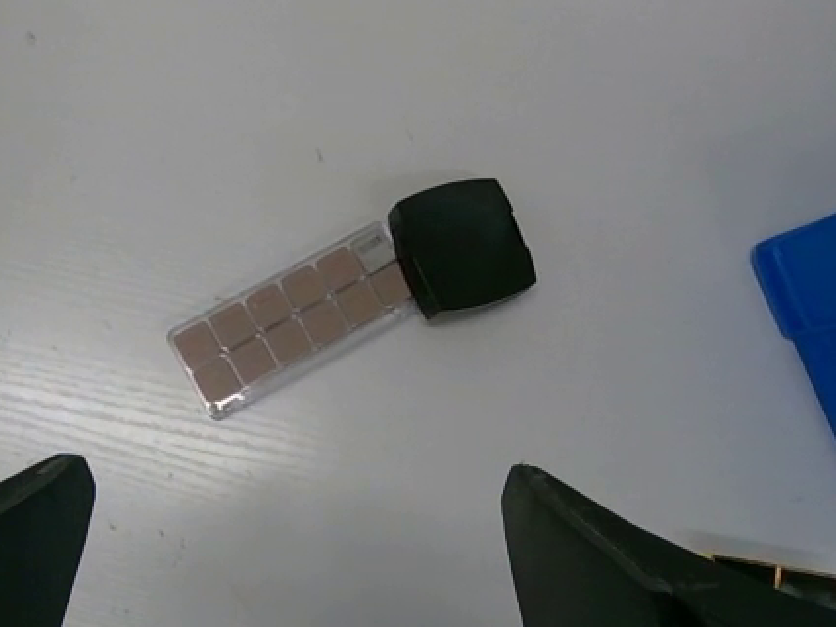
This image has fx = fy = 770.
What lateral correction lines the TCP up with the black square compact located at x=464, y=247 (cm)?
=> Estimate: 7.6 centimetres to the right.
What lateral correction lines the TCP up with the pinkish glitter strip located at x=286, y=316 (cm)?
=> Estimate: 1.4 centimetres to the left.
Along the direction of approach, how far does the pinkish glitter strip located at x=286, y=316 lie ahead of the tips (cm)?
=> 19.8 centimetres more.
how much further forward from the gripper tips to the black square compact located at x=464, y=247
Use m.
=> The black square compact located at x=464, y=247 is 0.225 metres ahead.
